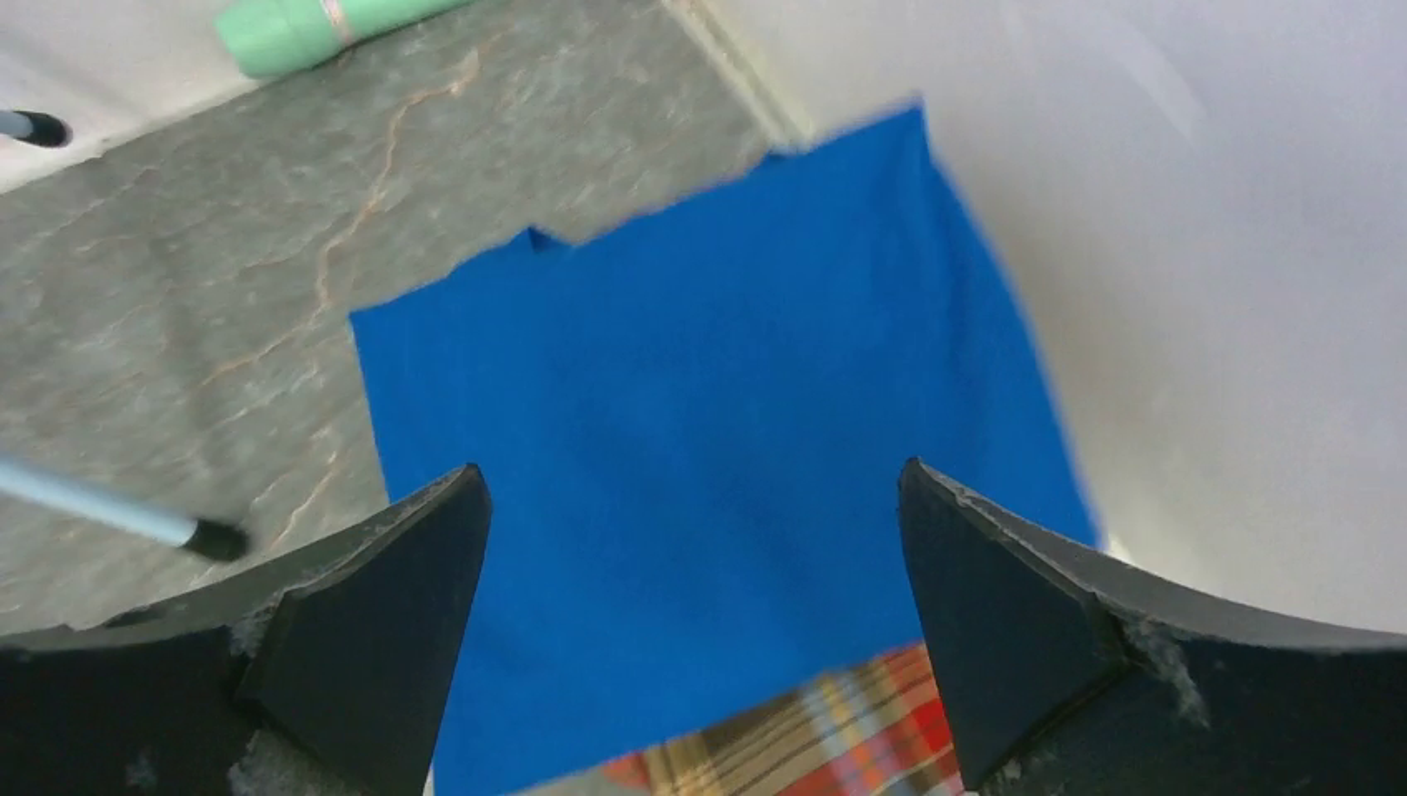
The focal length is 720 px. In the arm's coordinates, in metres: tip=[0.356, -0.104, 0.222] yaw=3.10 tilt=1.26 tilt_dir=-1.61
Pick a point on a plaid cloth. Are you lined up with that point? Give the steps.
Plaid cloth: pixel (842, 738)
Where the gripper would land, going straight down: (698, 568)
Gap right in the picture ≈ 0.056 m
Gap up in the picture ≈ -0.060 m
Picture right, in the arm's axes = (cos(yaw), sin(yaw)) = (cos(3.10), sin(3.10)) = (-0.999, 0.042)
Picture up, in the arm's axes = (-sin(yaw), cos(yaw)) = (-0.042, -0.999)
Move = gap right · picture right + gap up · picture up = 0.056 · (-0.999, 0.042) + (-0.060) · (-0.042, -0.999) = (-0.053, 0.062) m
Goal = tip + move = (0.356, -0.104) + (-0.053, 0.062) = (0.303, -0.042) m
Distance to move = √((-0.053)² + 0.062²) = 0.082 m
Lined up (within 0.02 m)? 0.082 ≥ 0.02, so no
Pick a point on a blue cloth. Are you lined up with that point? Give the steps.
Blue cloth: pixel (691, 377)
Where the gripper would land, going straight down: (698, 568)
Gap right in the picture ≈ -0.003 m
Gap up in the picture ≈ 0.073 m
Picture right, in the arm's axes = (cos(yaw), sin(yaw)) = (cos(3.10), sin(3.10)) = (-0.999, 0.042)
Picture up, in the arm's axes = (-sin(yaw), cos(yaw)) = (-0.042, -0.999)
Move = gap right · picture right + gap up · picture up = -0.003 · (-0.999, 0.042) + 0.073 · (-0.042, -0.999) = (0.000, -0.073) m
Goal = tip + move = (0.356, -0.104) + (0.000, -0.073) = (0.356, -0.177) m
Distance to move = √(0.000² + (-0.073)²) = 0.073 m
Lined up (within 0.02 m)? 0.073 ≥ 0.02, so no
